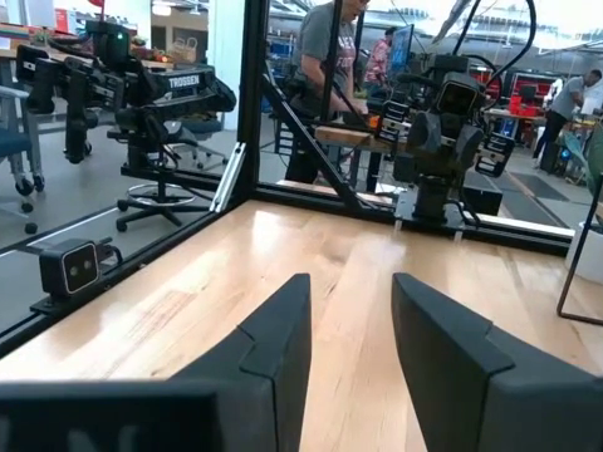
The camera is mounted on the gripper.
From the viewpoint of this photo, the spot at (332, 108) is 188.1 centimetres away.
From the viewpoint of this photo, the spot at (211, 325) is 41.3 centimetres away.
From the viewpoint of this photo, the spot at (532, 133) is 458.0 centimetres away.
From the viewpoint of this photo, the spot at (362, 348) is 40.0 centimetres away.
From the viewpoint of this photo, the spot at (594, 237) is 59.6 centimetres away.
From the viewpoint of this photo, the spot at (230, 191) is 78.3 centimetres away.
